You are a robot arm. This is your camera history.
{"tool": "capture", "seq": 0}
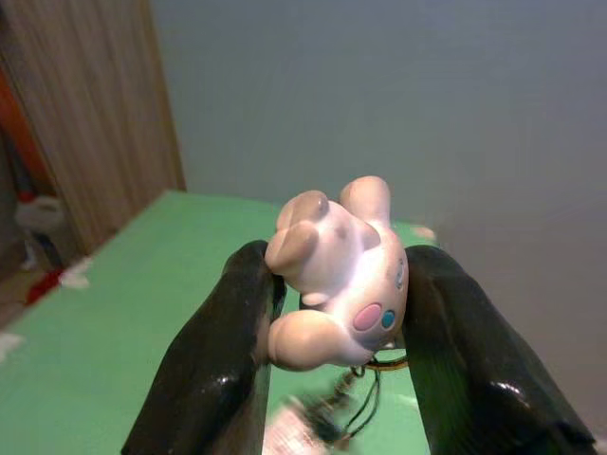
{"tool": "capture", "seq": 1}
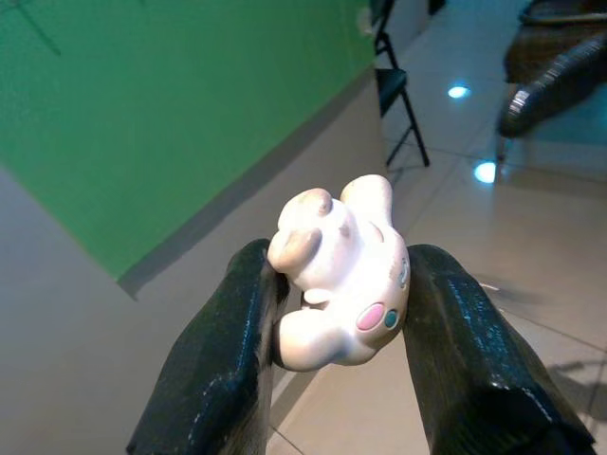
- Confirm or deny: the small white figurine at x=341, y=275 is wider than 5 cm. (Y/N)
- N
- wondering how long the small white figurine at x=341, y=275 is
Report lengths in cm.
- 3.7 cm
